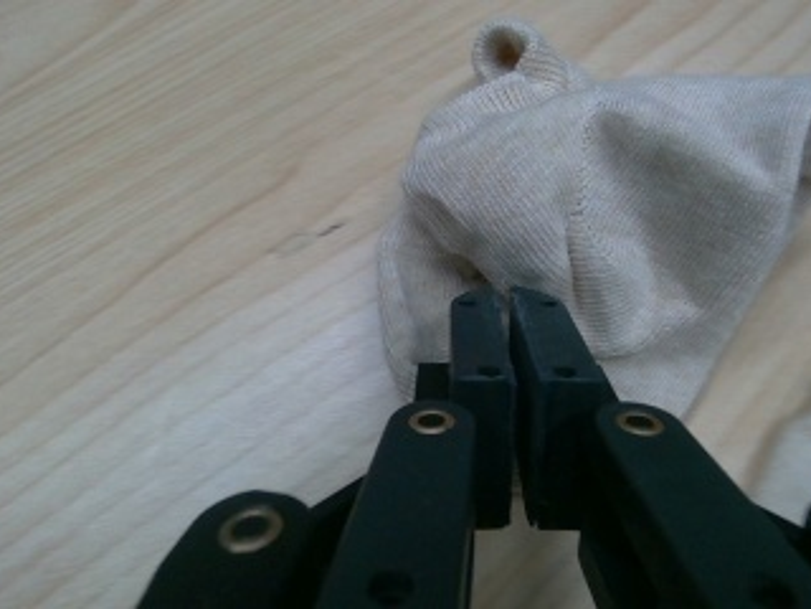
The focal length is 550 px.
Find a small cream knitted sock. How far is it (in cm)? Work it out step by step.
Pixel: (617, 194)
Endpoints: (407, 198), (771, 264)
Size in pixels = √((771 − 407)² + (264 − 198)²) = 370 px
Physical size ≈ 6.3 cm
Distance from the camera = focal length × physical size ÷ size in pixels = 550 × 6.3 ÷ 370 = 9.4 cm
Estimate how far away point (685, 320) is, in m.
0.098
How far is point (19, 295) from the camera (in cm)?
12.6
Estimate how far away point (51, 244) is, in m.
0.132
